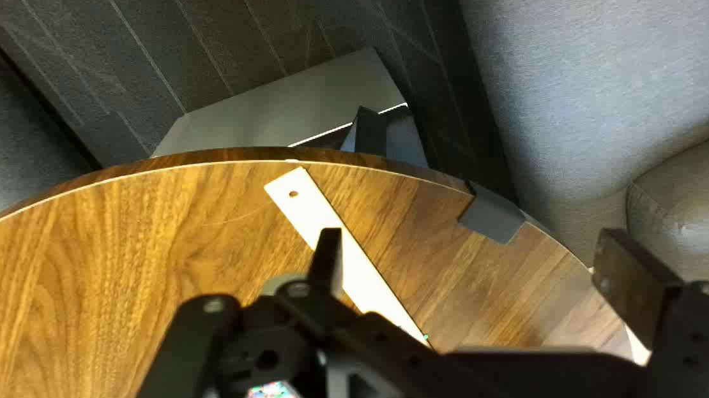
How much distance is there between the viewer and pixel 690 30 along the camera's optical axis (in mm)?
854

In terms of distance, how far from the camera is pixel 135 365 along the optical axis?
40.2 cm

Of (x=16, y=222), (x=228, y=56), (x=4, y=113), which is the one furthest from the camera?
(x=228, y=56)

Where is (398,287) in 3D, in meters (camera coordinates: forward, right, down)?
(0.388, 0.037, 0.073)

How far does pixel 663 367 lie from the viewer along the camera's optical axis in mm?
79

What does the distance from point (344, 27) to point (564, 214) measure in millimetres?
765

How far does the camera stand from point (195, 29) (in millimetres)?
1254

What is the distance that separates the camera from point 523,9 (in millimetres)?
882

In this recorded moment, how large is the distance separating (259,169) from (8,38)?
4.215ft

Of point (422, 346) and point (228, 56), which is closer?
point (422, 346)

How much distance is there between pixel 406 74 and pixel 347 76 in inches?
12.89

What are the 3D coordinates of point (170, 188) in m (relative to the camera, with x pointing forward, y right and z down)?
(0.323, -0.123, -0.007)

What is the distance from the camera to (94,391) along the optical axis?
1.355ft

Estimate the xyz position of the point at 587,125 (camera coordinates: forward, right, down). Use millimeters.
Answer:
(984, 502, -158)

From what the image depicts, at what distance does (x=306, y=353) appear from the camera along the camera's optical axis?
0.368 feet

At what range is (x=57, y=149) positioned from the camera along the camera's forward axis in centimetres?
121.5

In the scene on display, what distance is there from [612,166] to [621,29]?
12.22 inches

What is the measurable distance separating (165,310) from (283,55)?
1048mm

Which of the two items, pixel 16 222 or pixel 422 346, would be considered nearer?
pixel 422 346

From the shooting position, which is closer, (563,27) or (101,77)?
(563,27)

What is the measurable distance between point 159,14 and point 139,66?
0.496 ft

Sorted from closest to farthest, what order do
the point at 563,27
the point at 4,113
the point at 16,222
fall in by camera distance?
the point at 16,222
the point at 563,27
the point at 4,113

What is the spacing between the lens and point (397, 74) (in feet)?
4.47
